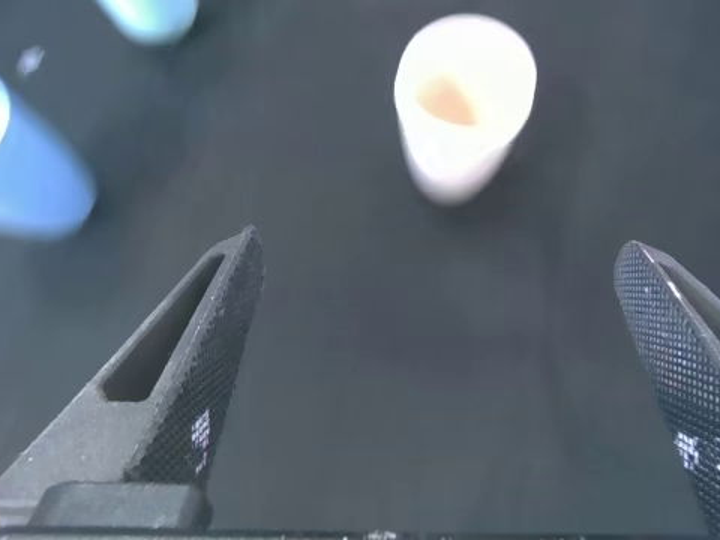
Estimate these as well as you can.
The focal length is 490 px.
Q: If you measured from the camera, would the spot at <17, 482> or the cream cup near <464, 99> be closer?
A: the spot at <17, 482>
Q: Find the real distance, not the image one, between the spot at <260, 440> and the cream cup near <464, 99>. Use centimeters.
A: 26.4 centimeters
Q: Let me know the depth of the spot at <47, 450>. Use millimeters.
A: 76 millimeters
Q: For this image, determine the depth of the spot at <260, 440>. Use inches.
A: 12.9 inches
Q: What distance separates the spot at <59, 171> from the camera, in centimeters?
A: 34.7 centimeters
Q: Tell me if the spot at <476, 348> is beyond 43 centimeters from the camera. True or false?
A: false
